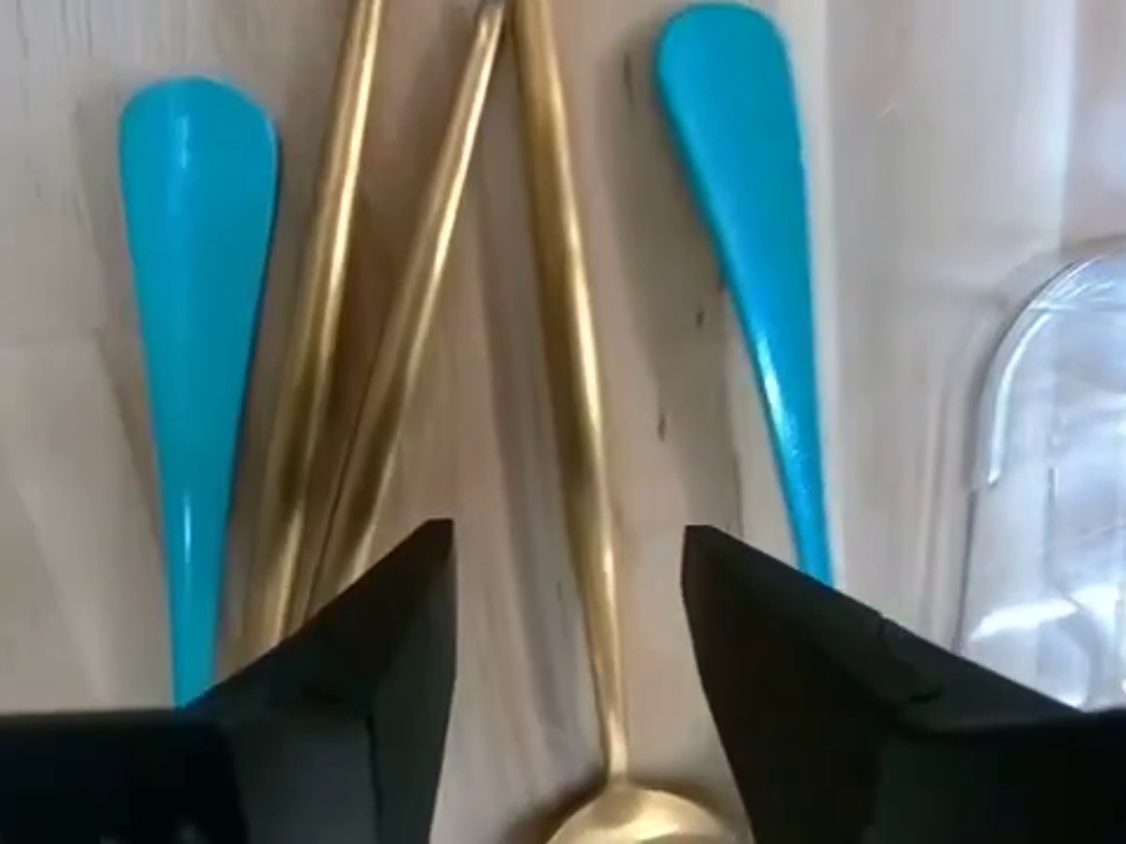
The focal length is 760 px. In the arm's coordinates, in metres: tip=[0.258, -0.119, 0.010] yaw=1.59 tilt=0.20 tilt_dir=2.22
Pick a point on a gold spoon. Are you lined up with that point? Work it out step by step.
Gold spoon: at (632, 812)
Spot straight below the gripper: (561, 499)
Gap right in the image ≈ 0.015 m
Gap up in the image ≈ -0.066 m
Image right, in the arm's axes = (cos(yaw), sin(yaw)) = (cos(1.59), sin(1.59)) = (-0.019, 1.000)
Image up, in the arm's axes = (-sin(yaw), cos(yaw)) = (-1.000, -0.019)
Move = gap right × image right + gap up × image up = 0.015 × (-0.019, 1.000) + (-0.066) × (-1.000, -0.019) = (0.066, 0.016) m
Goal = tip + move = (0.258, -0.119) + (0.066, 0.016) = (0.324, -0.103) m
Length of the move = √(0.066² + 0.016²) = 0.068 m
Lined up (within 0.02 m)? 0.068 ≥ 0.02, so no
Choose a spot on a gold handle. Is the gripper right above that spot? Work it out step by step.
Gold handle: at (407, 327)
Spot straight below the gripper: (561, 499)
Gap right in the image ≈ -0.025 m
Gap up in the image ≈ 0.030 m
Image right, in the arm's axes = (cos(yaw), sin(yaw)) = (cos(1.59), sin(1.59)) = (-0.019, 1.000)
Image up, in the arm's axes = (-sin(yaw), cos(yaw)) = (-1.000, -0.019)
Move = gap right × image right + gap up × image up = -0.025 × (-0.019, 1.000) + 0.030 × (-1.000, -0.019) = (-0.030, -0.026) m
Goal = tip + move = (0.258, -0.119) + (-0.030, -0.026) = (0.228, -0.145) m
Length of the move = √((-0.030)² + (-0.026)²) = 0.040 m
Lined up (within 0.02 m)? 0.040 ≥ 0.02, so no
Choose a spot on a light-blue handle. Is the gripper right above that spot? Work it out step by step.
Light-blue handle: at (721, 57)
Spot straight below the gripper: (561, 499)
Gap right in the image ≈ 0.022 m
Gap up in the image ≈ 0.070 m
Image right, in the arm's axes = (cos(yaw), sin(yaw)) = (cos(1.59), sin(1.59)) = (-0.019, 1.000)
Image up, in the arm's axes = (-sin(yaw), cos(yaw)) = (-1.000, -0.019)
Move = gap right × image right + gap up × image up = 0.022 × (-0.019, 1.000) + 0.070 × (-1.000, -0.019) = (-0.070, 0.021) m
Goal = tip + move = (0.258, -0.119) + (-0.070, 0.021) = (0.188, -0.098) m
Length of the move = √((-0.070)² + 0.021²) = 0.073 m
Lined up (within 0.02 m)? 0.073 ≥ 0.02, so no
